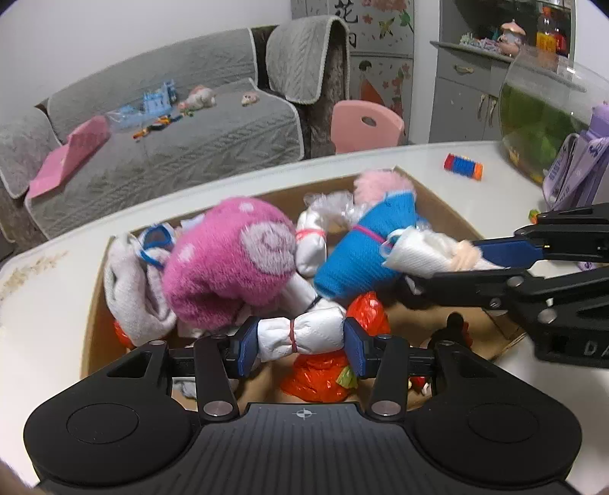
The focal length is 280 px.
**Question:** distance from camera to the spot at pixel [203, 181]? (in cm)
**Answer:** Maybe 97 cm.

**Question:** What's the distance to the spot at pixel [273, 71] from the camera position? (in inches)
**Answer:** 42 in or so.

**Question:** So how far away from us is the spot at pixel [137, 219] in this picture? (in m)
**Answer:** The spot at pixel [137, 219] sits about 0.35 m away.

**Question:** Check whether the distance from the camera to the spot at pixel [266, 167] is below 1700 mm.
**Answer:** Yes.

